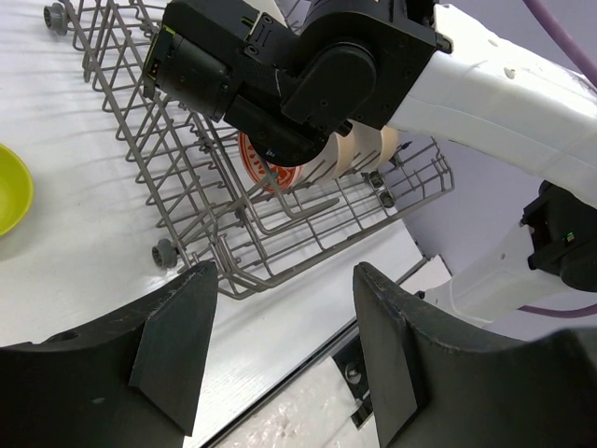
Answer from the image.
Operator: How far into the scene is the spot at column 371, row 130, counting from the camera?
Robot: I'd say 61.1 cm.
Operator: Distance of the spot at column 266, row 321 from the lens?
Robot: 49.3 cm, roughly.
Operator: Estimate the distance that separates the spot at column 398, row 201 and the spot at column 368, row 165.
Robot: They're about 17.0 cm apart.
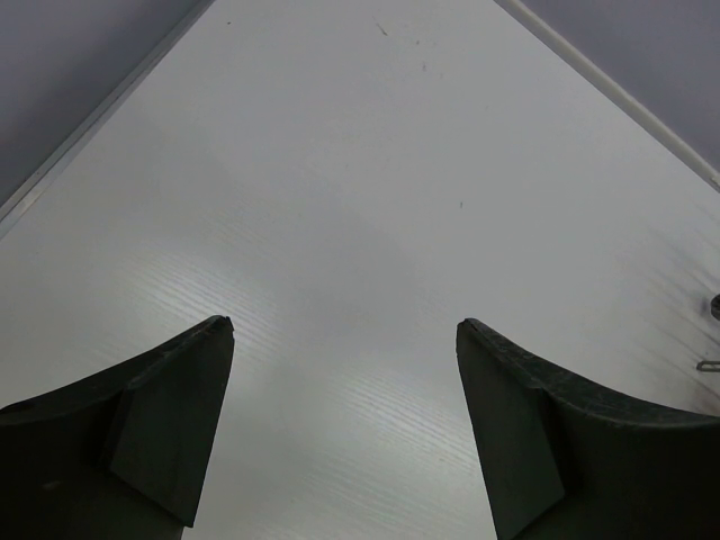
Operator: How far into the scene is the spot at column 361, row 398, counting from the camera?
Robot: I'd say 35.0 cm.
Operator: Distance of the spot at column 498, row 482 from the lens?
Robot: 10.7 cm, roughly.
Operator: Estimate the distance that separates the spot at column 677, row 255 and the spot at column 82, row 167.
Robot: They're about 60.2 cm apart.
